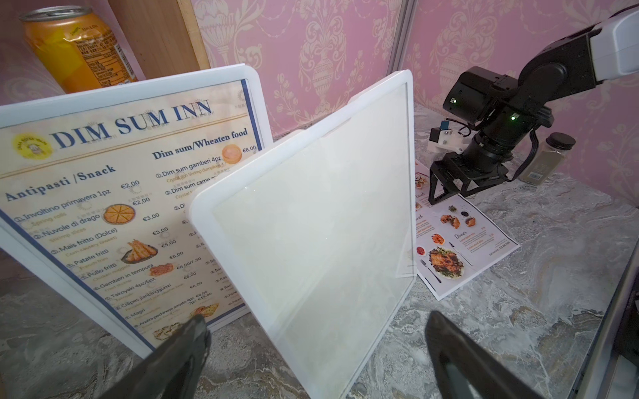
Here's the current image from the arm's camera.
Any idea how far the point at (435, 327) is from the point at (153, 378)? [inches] 3.8 inches
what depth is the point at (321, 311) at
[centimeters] 20.3 centimeters
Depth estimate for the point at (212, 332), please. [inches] 13.1 inches
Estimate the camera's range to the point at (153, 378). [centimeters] 6.5 centimeters
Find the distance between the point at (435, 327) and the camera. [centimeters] 8.8 centimeters
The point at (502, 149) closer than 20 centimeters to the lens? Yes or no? No
